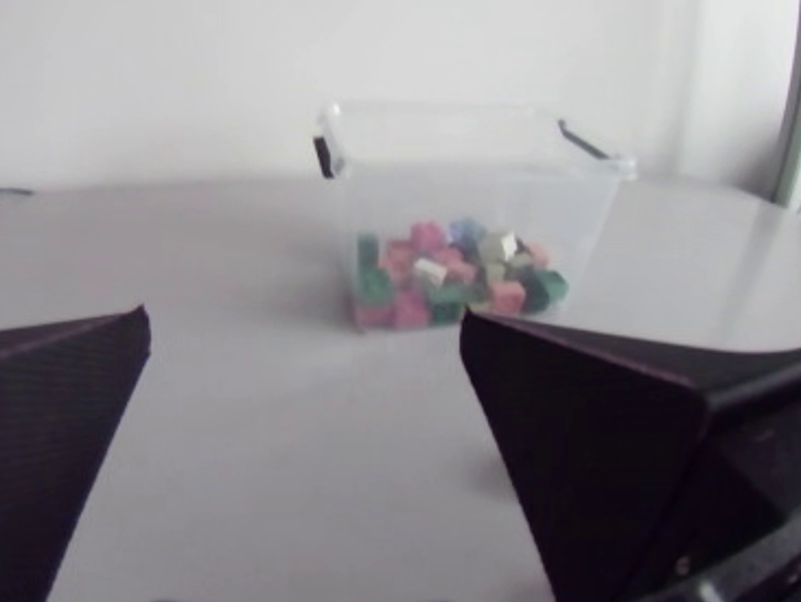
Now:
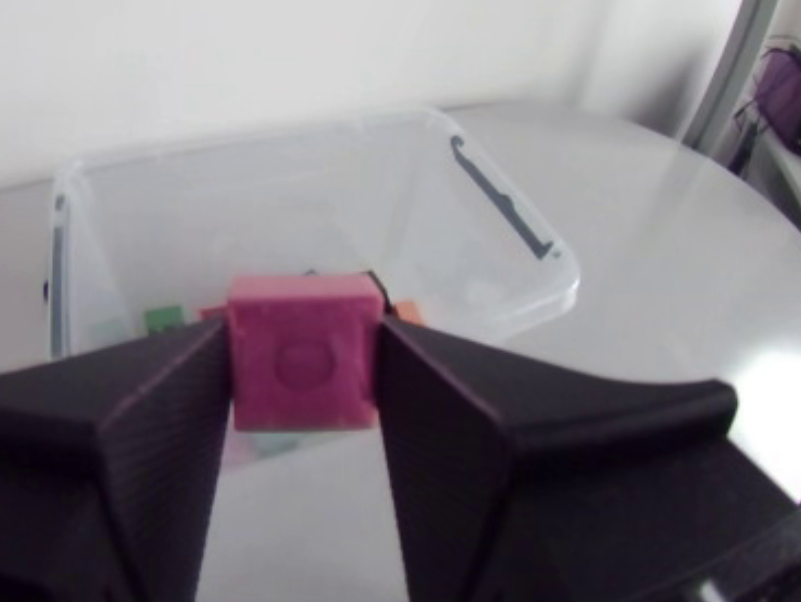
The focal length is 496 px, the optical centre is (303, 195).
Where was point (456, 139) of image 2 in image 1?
[562, 121]
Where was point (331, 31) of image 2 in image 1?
[479, 91]
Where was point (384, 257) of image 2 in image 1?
[519, 221]
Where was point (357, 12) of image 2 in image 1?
[497, 78]
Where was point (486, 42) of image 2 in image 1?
[594, 110]
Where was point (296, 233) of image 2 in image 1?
[461, 185]
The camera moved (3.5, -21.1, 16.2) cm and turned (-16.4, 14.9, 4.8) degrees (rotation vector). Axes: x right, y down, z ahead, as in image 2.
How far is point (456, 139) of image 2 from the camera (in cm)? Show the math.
Same point in image 1: (562, 121)
Lens distortion: too large to triangulate
Estimated depth ≈ 35.2 cm
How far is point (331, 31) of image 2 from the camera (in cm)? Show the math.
Same point in image 1: (479, 91)
Lens distortion: too large to triangulate
Estimated depth ≈ 58.6 cm
